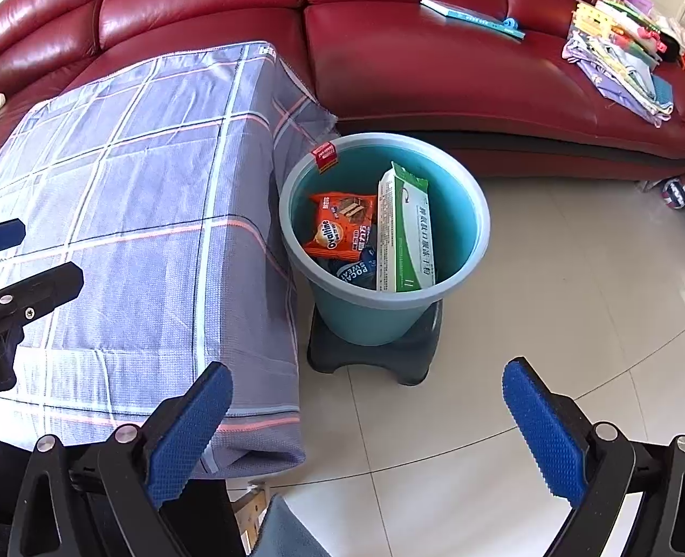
Estimate the camera's range to the dark blue wrapper. [inches]
Answer:
14.9
Point to the glossy tiled floor, then give the depth in inches.
Answer:
(588, 328), 28.7 inches
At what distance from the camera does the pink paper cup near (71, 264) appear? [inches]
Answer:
Not in view
camera to the spot at (177, 212) distance pls
[inches]
Answer:
10.7
Is it the spot at (437, 14) or the teal bucket that's farther from the camera?
Answer:
spot at (437, 14)
